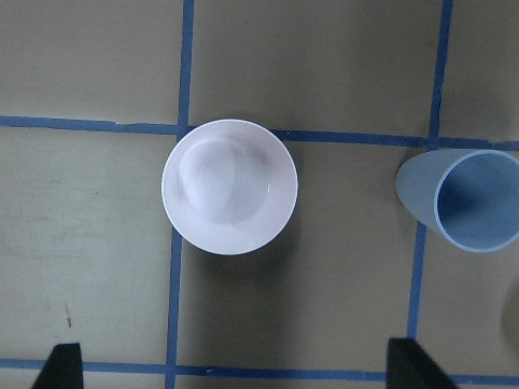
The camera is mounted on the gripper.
What up/down adjustment of the end effector, in its own frame, centers it on the cup @ [473, 196]?
up 4 millimeters

How far off is the cup @ [473, 196] from whoever took this picture?
Options: 917 millimeters | 442 millimeters
442 millimeters

side-to-side offset of the cup @ [473, 196] from fingertips
Options: left 234 millimeters | right 234 millimeters
right 234 millimeters

